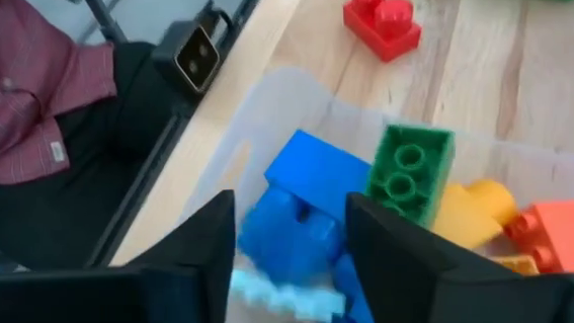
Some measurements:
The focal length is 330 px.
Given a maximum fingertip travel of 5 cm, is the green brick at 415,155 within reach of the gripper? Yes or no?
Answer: No
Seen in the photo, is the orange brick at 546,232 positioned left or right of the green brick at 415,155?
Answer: Right
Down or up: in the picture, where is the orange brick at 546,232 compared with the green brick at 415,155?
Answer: Down
